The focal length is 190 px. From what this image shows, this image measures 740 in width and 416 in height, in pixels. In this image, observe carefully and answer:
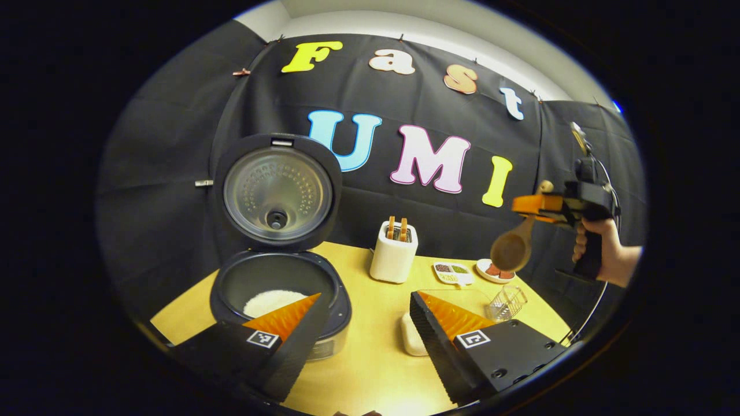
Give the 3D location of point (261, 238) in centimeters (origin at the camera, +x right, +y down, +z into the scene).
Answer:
(-22.1, 6.3, 32.8)

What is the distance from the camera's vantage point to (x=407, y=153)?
0.751 meters

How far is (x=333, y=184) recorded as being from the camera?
0.320 metres

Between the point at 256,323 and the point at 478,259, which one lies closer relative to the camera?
the point at 256,323

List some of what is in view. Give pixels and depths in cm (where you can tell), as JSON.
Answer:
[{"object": "yellow table", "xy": [370, 370]}, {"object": "white chopstick holder", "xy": [461, 283], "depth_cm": 56.4}, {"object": "wooden spoon", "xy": [513, 248]}, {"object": "rice cooker", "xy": [280, 300], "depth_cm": 31.9}, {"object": "wire basket", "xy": [506, 303]}]

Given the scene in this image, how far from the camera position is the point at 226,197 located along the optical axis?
0.861 ft

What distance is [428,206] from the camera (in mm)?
800

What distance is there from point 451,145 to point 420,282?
0.679 meters

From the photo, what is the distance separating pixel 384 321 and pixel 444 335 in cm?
38.5

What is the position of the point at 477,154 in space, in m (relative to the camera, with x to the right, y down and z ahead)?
(0.518, -0.312, 0.738)

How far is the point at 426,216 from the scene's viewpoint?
0.808 metres

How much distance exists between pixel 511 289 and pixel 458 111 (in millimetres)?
876

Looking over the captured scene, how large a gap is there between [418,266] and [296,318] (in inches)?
26.15

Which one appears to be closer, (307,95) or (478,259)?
(307,95)

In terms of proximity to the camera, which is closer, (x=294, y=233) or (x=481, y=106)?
(x=294, y=233)

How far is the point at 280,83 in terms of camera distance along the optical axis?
2.084 feet

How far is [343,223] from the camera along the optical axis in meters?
0.802

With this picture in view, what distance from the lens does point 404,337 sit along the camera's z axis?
308mm
